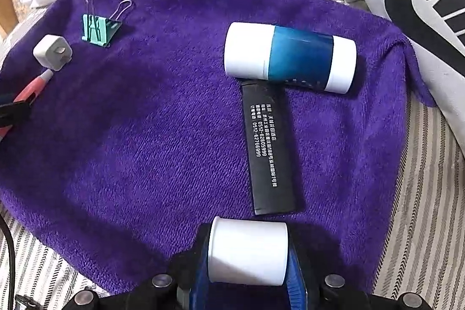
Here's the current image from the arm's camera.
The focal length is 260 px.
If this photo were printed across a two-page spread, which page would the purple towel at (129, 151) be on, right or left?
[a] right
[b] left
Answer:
[b]
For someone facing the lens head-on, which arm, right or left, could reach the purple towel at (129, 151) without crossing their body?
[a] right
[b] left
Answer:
[a]
